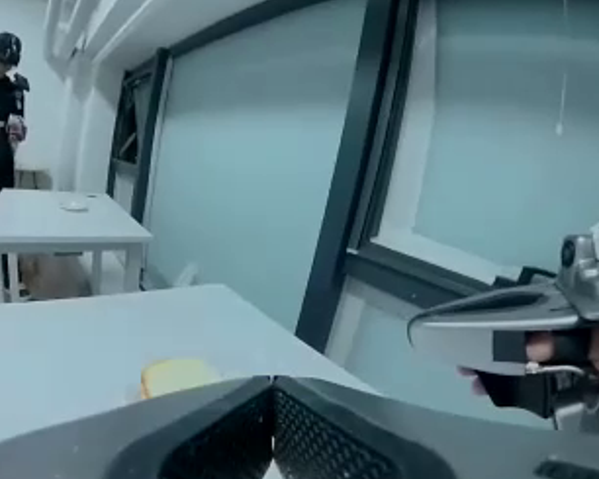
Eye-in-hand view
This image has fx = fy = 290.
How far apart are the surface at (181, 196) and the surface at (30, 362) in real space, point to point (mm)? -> The straight-line distance between the surface at (181, 196) and the surface at (30, 362) is 1376 mm.
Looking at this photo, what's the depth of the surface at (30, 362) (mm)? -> From where the picture was taken, the surface at (30, 362) is about 314 mm away.
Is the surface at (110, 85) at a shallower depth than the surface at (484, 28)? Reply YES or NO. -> NO.
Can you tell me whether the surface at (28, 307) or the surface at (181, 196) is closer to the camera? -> Between the surface at (28, 307) and the surface at (181, 196), the one more in the foreground is the surface at (28, 307).
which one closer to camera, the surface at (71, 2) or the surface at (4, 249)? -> Comparing how far the surface at (71, 2) and the surface at (4, 249) are from the camera, the nearer is the surface at (4, 249).
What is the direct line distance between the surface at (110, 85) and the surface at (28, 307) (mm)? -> The 3D distance between the surface at (110, 85) and the surface at (28, 307) comes to 2669 mm.
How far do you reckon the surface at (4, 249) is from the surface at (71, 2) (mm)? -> The distance from the surface at (4, 249) to the surface at (71, 2) is 2781 mm.
